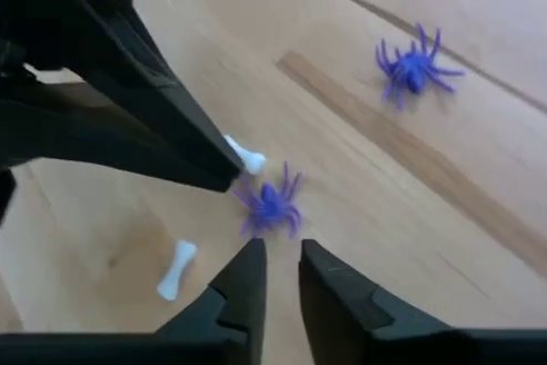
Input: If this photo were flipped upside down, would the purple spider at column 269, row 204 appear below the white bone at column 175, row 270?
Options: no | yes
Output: yes
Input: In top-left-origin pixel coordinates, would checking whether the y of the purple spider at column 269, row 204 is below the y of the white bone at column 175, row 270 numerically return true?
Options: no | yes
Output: yes
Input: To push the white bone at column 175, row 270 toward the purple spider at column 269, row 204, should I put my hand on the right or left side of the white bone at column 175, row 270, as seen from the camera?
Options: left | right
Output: left
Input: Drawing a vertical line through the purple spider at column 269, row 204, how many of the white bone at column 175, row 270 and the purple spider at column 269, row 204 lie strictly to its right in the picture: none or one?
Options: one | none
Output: none
